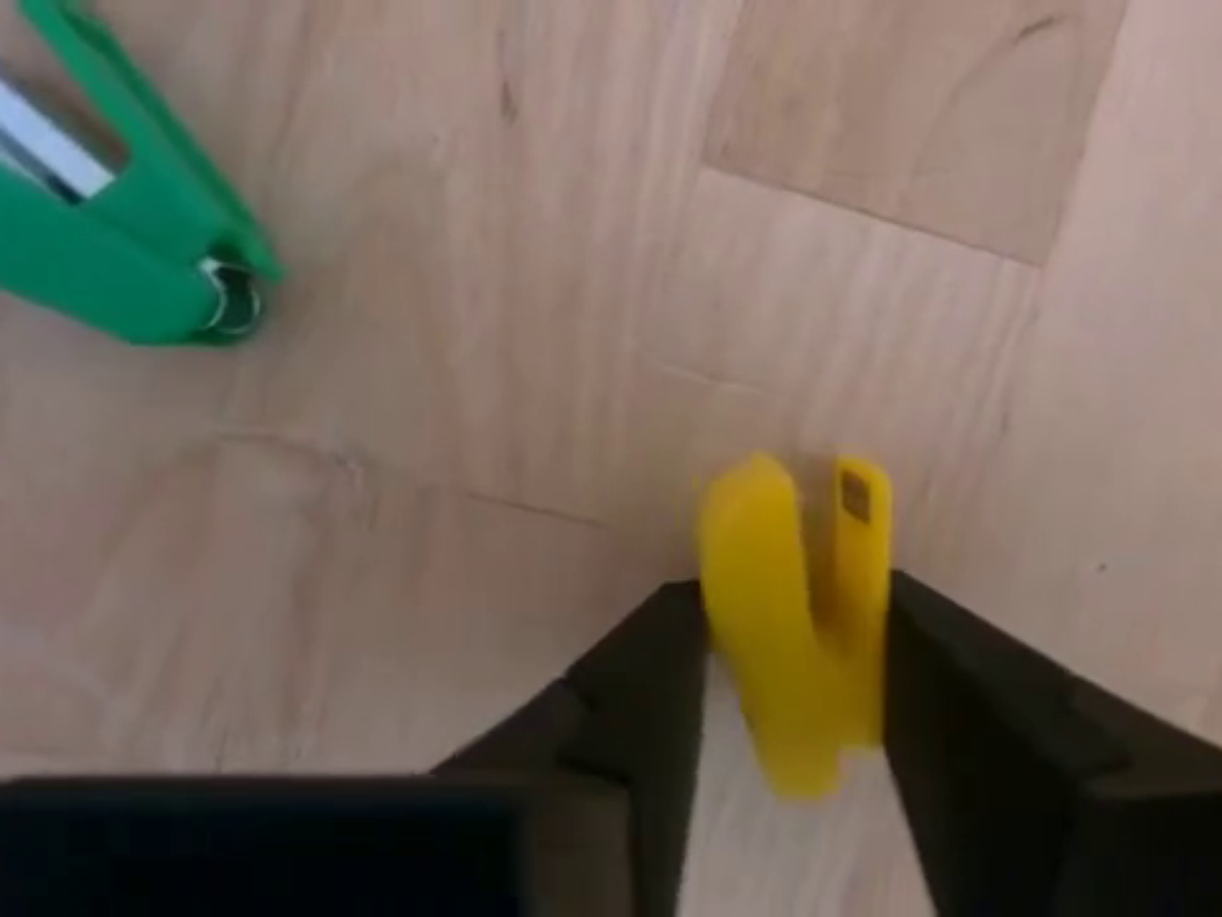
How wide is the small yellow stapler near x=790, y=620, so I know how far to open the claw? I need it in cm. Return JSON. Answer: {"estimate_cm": 2.0}
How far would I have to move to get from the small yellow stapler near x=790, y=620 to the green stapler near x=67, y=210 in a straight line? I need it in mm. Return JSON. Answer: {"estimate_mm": 83}
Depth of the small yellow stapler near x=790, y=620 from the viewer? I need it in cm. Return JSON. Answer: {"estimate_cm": 9.3}
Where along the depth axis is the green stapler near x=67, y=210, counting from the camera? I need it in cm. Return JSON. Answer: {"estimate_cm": 7.7}
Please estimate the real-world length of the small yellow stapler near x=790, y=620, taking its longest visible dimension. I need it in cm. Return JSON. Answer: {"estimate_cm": 4.0}
